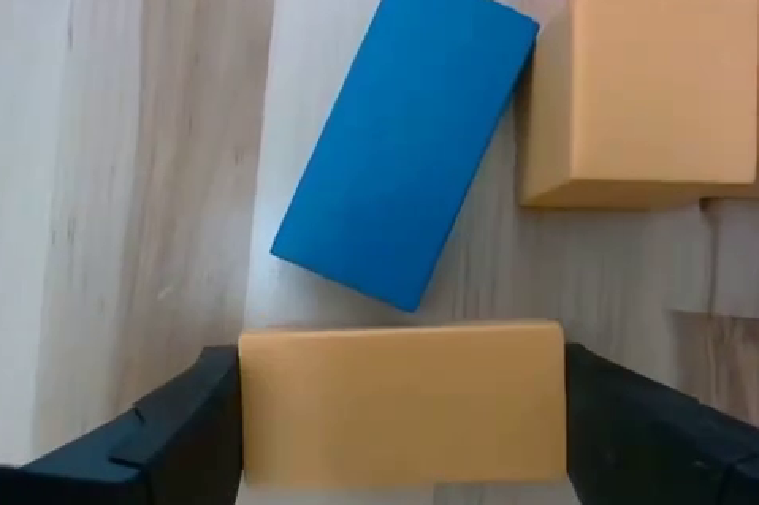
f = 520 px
**Question:** Which direction, left or right as seen in the image, should the orange cube at (637, 92) be nudged to get it closer to the blue bar at (403, 144)?
**Answer:** Left.

**Question:** Hit the orange cube at (637, 92) sideways toward the farthest side edge of the frame. Which way is that, left or right?
**Answer:** Left.

**Question:** Cutting away the image from the top down, is the orange bar at (401, 402) gone before the orange cube at (637, 92)?
**Answer:** No.

